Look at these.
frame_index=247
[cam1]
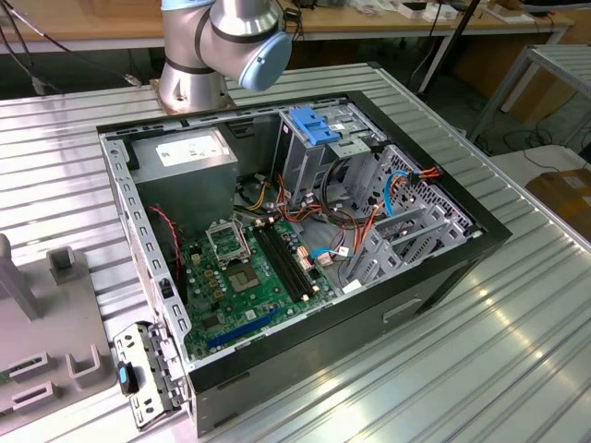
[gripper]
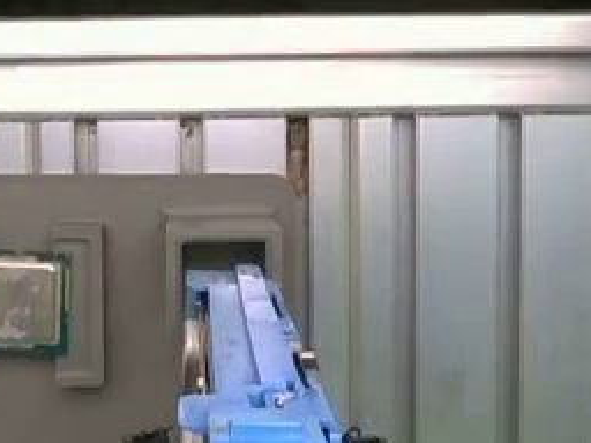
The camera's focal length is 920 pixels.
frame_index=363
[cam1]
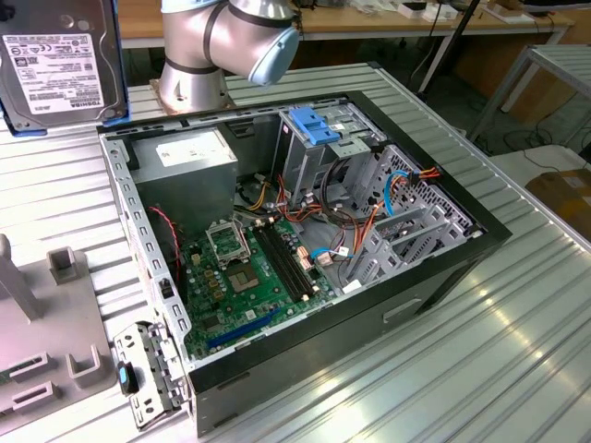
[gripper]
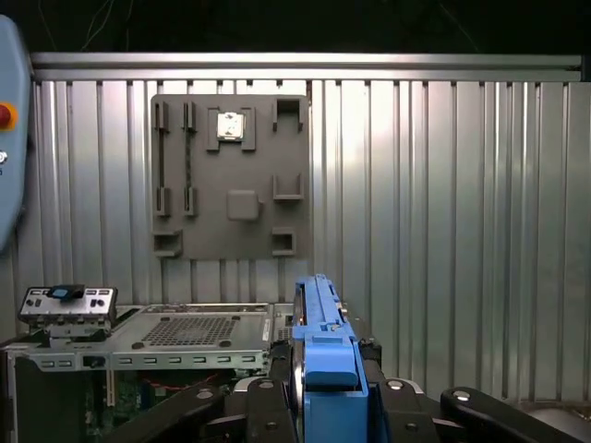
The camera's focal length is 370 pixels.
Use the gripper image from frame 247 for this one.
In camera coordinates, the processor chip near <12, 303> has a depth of thirty-two centimetres.
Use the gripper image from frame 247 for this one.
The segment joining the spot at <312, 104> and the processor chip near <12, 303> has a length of thirteen centimetres.
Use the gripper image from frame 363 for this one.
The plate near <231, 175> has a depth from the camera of forty-eight centimetres.
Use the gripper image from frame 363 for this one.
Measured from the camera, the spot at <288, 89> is forty-nine centimetres away.
